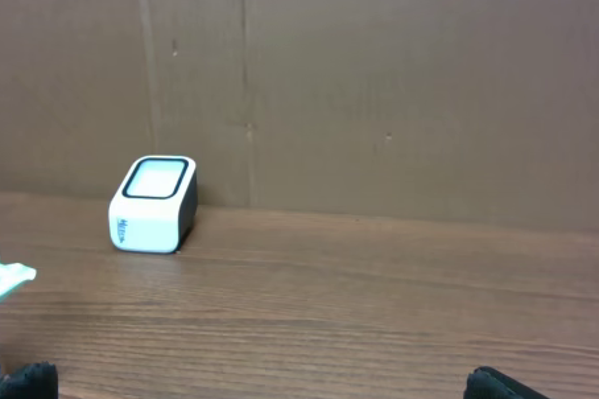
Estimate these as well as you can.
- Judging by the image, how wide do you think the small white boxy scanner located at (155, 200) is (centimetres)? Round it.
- Approx. 11cm
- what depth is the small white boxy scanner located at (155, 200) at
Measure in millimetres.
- Approx. 520mm
